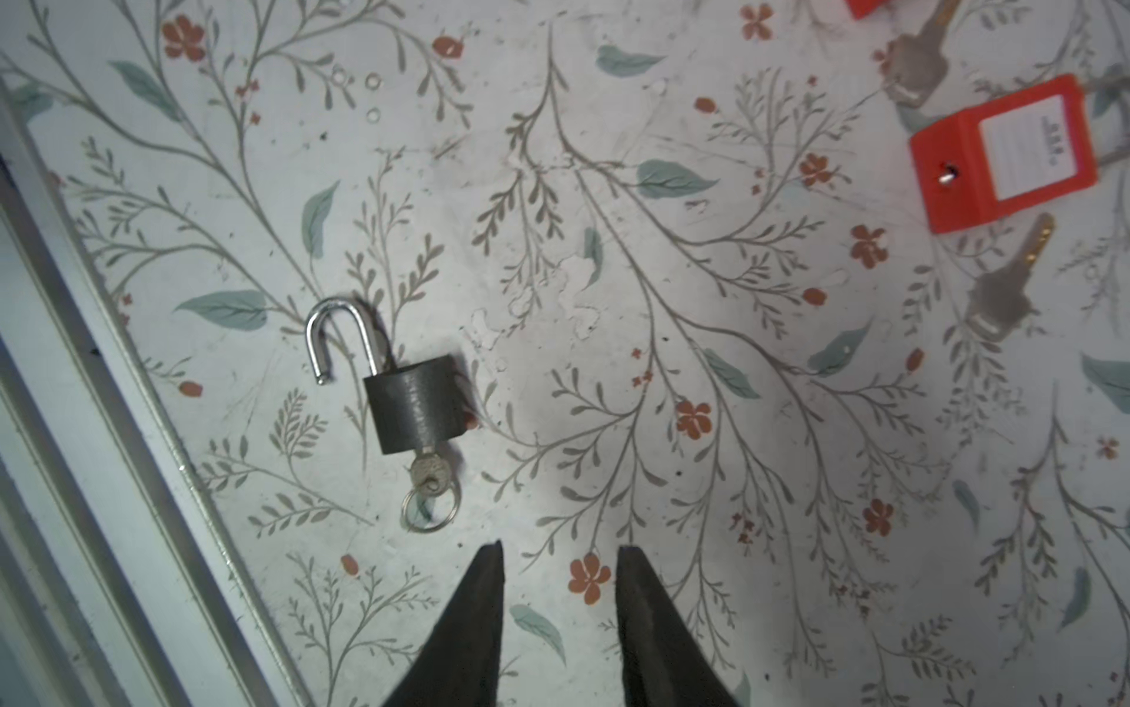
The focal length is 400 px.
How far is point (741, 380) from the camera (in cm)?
16.0
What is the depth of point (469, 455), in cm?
15.7
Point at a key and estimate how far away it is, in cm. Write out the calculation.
Position in the image: (920, 67)
Edges: (891, 46), (942, 55)
Apparent size = sqrt((942 - 891)**2 + (55 - 46)**2) = 52 px
Actual size ~ 2.1 cm
Distance = focal length * actual size / apparent size = 400 * 2.1 / 52 = 16.2 cm
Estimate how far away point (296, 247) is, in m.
0.151
